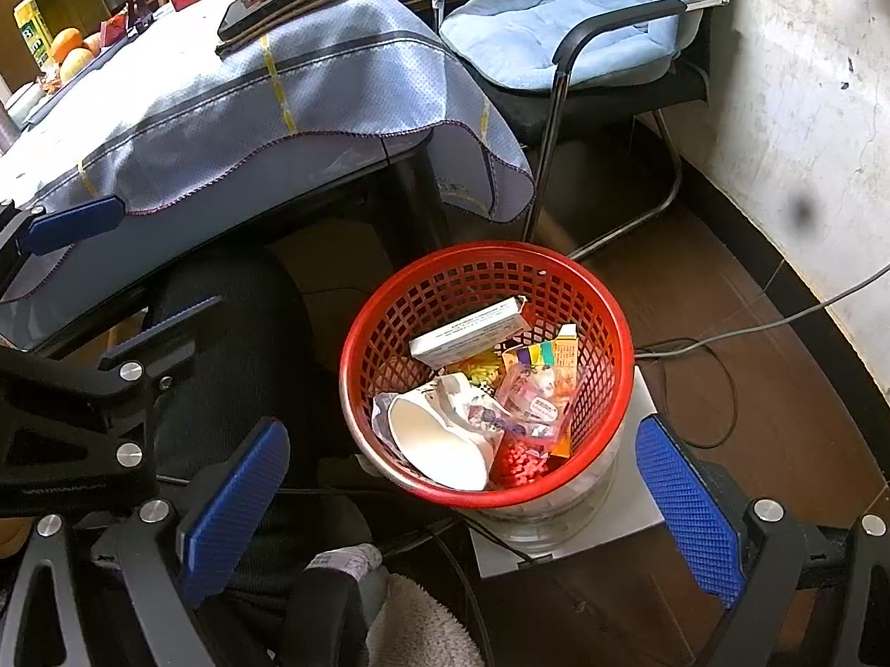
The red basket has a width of 20.4cm.
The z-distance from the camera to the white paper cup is 28.5cm.
